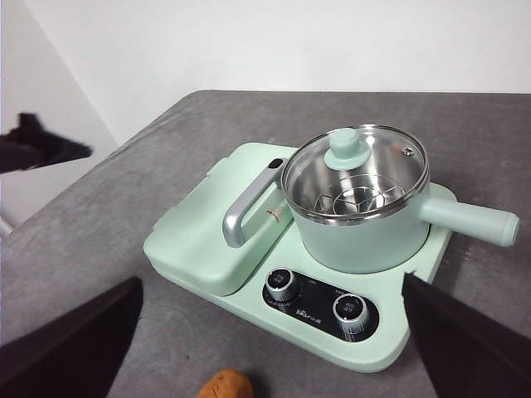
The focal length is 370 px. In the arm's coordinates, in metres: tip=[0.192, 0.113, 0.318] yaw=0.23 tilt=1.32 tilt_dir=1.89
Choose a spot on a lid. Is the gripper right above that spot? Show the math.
Lid: pixel (354, 174)
Going straight down, the gripper lands: below the image
Error right in the image ≈ 0.044 m
Error up in the image ≈ 0.259 m
Image right, in the arm's axes = (cos(yaw), sin(yaw)) = (cos(0.23), sin(0.23)) = (0.974, 0.228)
Image up, in the arm's axes = (-sin(yaw), cos(yaw)) = (-0.228, 0.974)
Move = error right × image right + error up × image up = 0.044 × (0.974, 0.228) + 0.259 × (-0.228, 0.974) = (-0.016, 0.262) m
New position = tip + move = (0.192, 0.113) + (-0.016, 0.262) = (0.176, 0.375) m
Length of the move = √((-0.016)² + 0.262²) = 0.262 m
Lined up (within 0.02 m)? 0.262 ≥ 0.02, so no
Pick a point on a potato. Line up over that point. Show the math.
Potato: pixel (229, 383)
Going straight down, the gripper lands: below the image
Error right in the image ≈ -0.128 m
Error up in the image ≈ 0.109 m
Image right, in the arm's axes = (cos(yaw), sin(yaw)) = (cos(0.23), sin(0.23)) = (0.974, 0.228)
Image up, in the arm's axes = (-sin(yaw), cos(yaw)) = (-0.228, 0.974)
Move = error right × image right + error up × image up = -0.128 × (0.974, 0.228) + 0.109 × (-0.228, 0.974) = (-0.150, 0.077) m
New position = tip + move = (0.192, 0.113) + (-0.150, 0.077) = (0.042, 0.190) m
Length of the move = √((-0.150)² + 0.077²) = 0.169 m
Already lined up (within 0.02 m)? 0.169 ≥ 0.02, so no
